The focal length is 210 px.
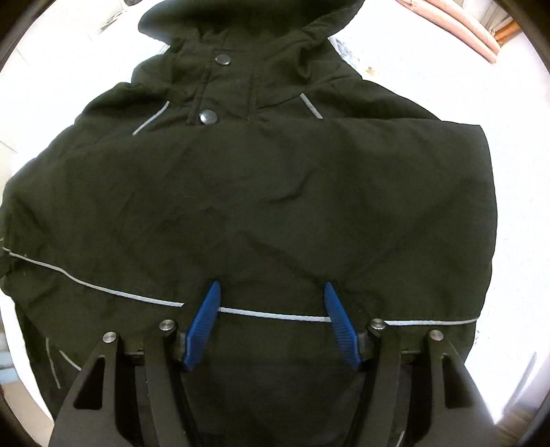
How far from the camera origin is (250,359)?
4.04 inches

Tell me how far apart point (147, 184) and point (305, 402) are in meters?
0.169

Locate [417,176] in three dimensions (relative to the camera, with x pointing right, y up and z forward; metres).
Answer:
(0.094, 0.035, 0.113)

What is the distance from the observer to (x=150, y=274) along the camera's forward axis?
0.115 metres

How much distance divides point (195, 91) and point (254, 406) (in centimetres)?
23.8

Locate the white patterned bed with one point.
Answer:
(447,86)

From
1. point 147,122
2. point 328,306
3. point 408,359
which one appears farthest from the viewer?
point 147,122

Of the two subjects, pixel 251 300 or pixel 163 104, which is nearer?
pixel 251 300

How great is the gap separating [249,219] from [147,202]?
0.226 ft

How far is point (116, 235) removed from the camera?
0.114 m

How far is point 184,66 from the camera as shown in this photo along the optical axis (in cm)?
14.3

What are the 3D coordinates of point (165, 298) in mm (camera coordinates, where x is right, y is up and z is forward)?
(-67, -42, 112)

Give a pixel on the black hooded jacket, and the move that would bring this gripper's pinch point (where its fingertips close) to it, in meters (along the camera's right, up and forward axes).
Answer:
(275, 192), offset (-0.001, 0.058, -0.010)

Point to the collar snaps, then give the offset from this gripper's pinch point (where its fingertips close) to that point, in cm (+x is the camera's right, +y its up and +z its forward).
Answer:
[208, 116], offset (-5.4, 12.6, 1.4)

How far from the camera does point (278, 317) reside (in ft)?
0.360

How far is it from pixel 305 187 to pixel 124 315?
14.4 centimetres

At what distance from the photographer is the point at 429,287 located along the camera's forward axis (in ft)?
0.352

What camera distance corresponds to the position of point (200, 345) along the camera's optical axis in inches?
2.88

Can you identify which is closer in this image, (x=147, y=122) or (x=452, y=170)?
(x=452, y=170)

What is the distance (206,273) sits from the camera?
117 mm
